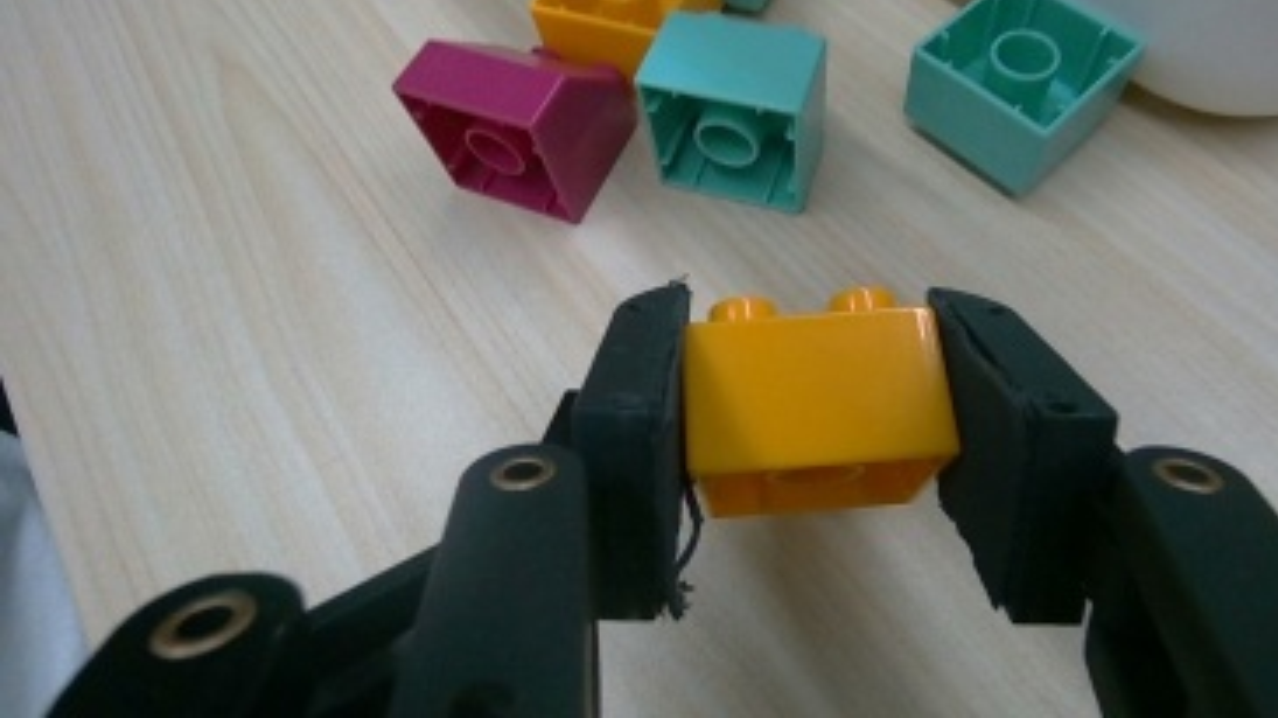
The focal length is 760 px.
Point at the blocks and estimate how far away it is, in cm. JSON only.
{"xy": [737, 103], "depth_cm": 13.4}
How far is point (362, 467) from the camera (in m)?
0.139
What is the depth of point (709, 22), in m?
0.142
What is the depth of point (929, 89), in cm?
15.1
